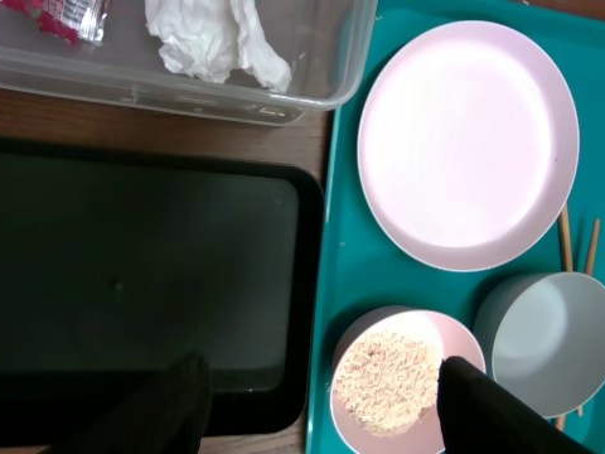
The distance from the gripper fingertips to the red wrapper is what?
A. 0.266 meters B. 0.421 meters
A
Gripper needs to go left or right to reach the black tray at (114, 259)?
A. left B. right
A
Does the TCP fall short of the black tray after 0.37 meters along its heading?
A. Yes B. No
B
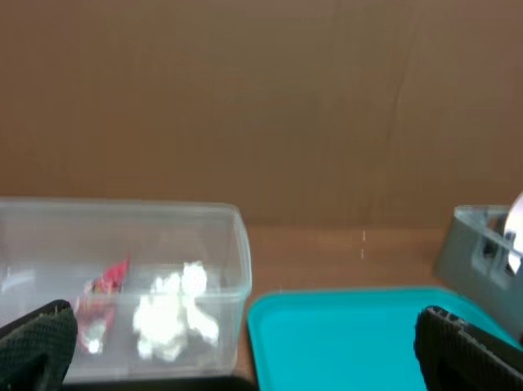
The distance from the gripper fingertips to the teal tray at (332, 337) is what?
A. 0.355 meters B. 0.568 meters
A
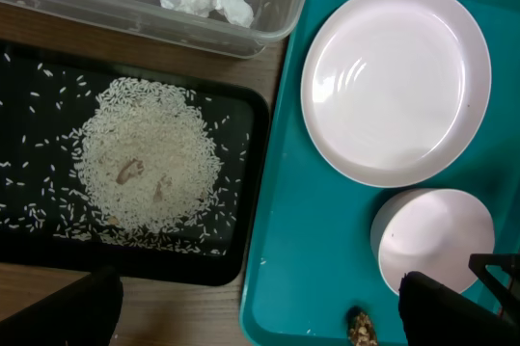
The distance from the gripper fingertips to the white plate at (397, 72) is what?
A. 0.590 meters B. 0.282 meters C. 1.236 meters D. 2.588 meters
B
